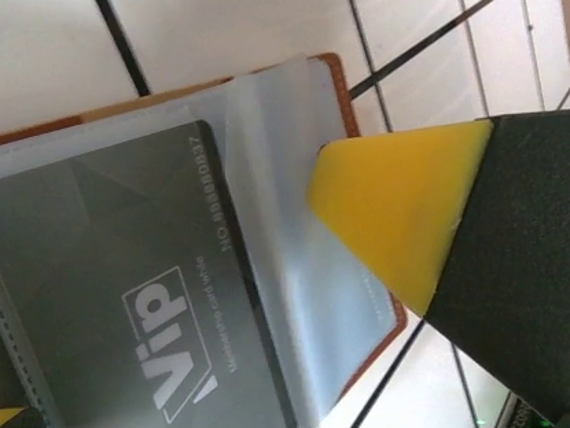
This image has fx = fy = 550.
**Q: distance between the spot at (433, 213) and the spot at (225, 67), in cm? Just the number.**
8.1

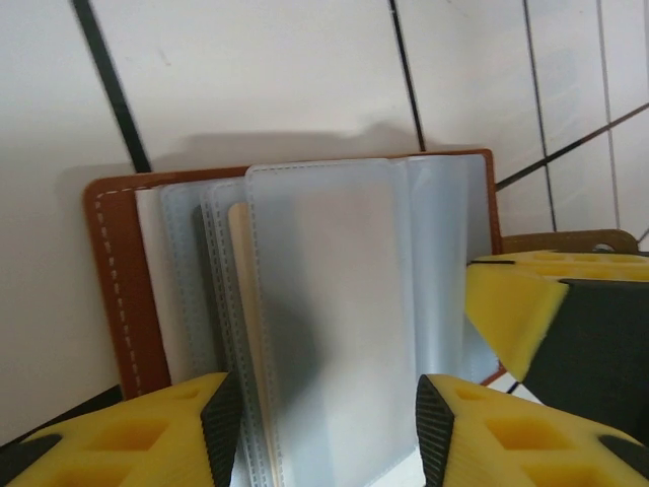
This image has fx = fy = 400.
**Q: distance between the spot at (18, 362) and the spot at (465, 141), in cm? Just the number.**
16.4

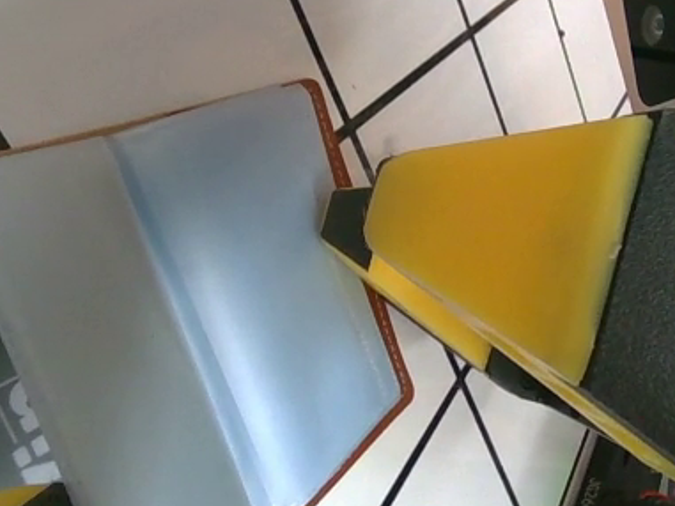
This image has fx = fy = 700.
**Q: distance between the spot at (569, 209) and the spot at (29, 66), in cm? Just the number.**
10.8

